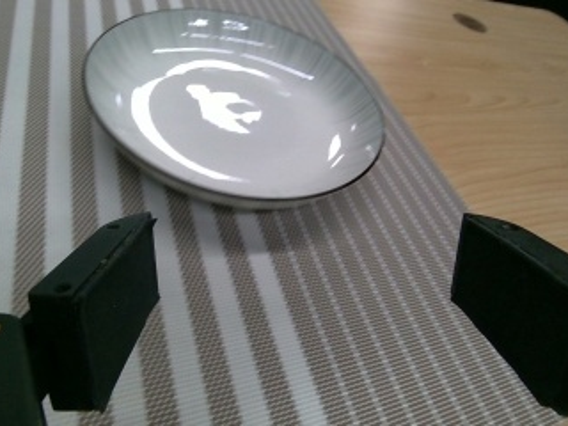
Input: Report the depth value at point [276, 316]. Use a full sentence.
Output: Point [276, 316] sits 17.8 centimeters from the camera.
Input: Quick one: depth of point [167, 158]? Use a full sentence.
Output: In camera coordinates, point [167, 158] has a depth of 21.7 centimeters.
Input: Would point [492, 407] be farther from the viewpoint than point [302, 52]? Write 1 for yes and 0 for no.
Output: 0
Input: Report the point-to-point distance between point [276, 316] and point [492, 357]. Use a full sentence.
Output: The straight-line distance between point [276, 316] and point [492, 357] is 11.3 centimeters.
